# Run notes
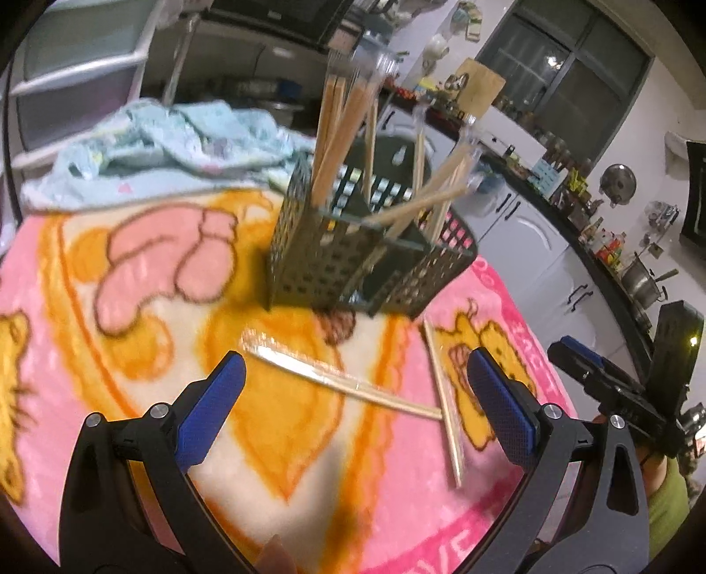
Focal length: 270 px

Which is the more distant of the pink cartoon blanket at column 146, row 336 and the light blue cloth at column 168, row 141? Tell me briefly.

The light blue cloth.

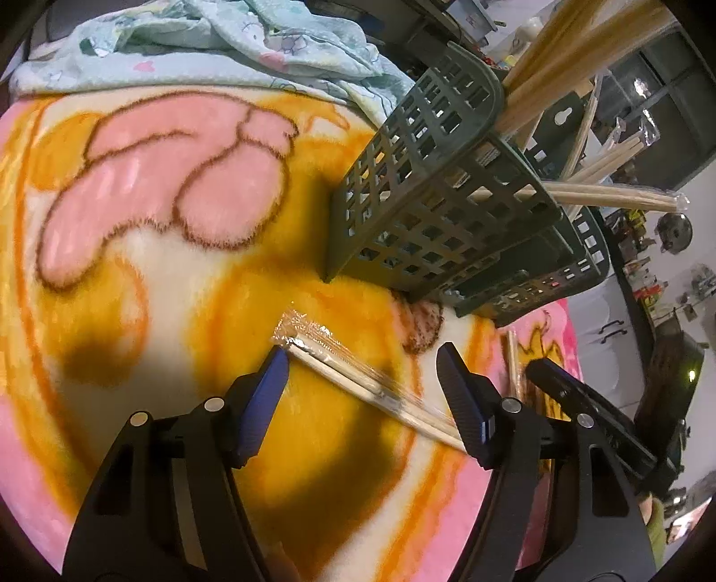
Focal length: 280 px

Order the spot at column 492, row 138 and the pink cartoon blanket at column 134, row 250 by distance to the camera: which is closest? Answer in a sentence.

It's the spot at column 492, row 138.

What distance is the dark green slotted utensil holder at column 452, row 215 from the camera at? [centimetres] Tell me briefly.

10.6 cm, roughly.

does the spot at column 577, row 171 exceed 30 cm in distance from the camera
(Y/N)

N

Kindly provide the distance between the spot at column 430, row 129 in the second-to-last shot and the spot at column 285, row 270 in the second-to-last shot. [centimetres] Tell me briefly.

About 134.8 cm, straight-line.

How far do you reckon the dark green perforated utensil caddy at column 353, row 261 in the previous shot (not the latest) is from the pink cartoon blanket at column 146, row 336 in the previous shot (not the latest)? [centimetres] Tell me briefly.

Estimated: 17.3 cm.

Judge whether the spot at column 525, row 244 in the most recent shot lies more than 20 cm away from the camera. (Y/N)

N

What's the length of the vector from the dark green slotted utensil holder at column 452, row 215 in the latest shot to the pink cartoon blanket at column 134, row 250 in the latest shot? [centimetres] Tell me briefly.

Just about 13.7 cm.

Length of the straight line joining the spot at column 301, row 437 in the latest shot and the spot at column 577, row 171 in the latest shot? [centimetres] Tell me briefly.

approx 21.4 cm

